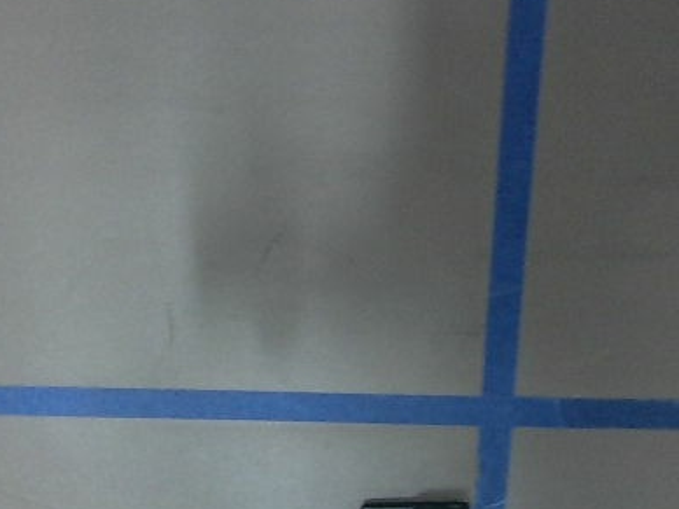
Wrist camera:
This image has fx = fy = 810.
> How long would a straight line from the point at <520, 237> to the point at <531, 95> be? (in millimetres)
40
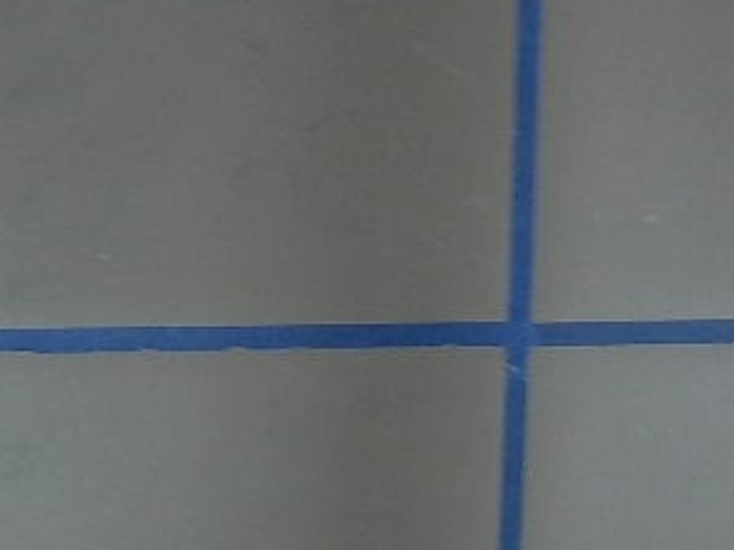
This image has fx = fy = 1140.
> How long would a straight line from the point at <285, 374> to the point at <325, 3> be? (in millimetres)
146
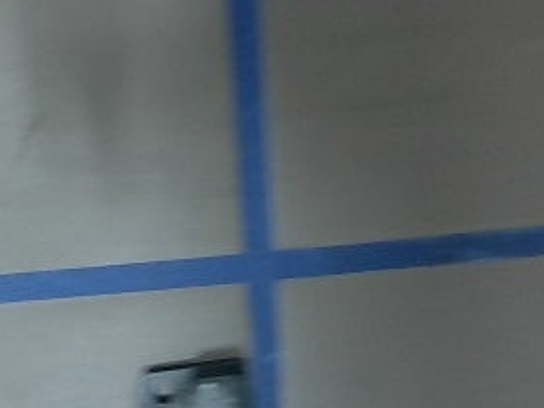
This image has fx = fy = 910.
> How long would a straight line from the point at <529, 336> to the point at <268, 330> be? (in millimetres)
87
